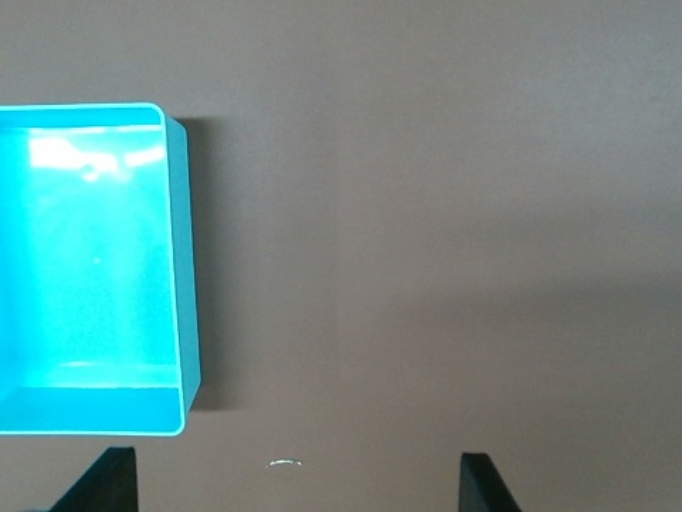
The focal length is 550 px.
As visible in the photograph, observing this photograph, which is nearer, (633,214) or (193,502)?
(633,214)

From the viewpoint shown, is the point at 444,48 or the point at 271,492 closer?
the point at 444,48

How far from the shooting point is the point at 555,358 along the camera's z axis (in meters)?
0.630

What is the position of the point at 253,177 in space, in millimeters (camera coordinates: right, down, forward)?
(-96, -85, 601)

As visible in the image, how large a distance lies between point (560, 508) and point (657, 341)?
0.762 ft

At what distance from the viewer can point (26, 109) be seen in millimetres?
503

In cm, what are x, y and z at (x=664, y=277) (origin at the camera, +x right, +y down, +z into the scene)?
(36.2, 2.4, 61.6)

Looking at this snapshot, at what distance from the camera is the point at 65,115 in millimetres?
538

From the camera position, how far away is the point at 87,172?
60.1 cm

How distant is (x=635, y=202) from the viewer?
0.603 metres

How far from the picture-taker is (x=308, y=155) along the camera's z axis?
59.8 cm

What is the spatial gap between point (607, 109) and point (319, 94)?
306 millimetres

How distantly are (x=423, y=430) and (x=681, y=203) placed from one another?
383 millimetres

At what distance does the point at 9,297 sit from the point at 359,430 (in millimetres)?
435

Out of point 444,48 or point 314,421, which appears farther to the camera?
point 314,421

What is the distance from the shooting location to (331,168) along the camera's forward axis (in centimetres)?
59.9

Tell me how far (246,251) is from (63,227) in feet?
0.679

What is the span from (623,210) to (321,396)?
0.397 meters

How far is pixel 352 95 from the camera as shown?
588mm

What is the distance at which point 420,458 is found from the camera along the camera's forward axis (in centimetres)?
64.9

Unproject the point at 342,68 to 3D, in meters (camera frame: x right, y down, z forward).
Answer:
(0.001, -0.196, 0.584)
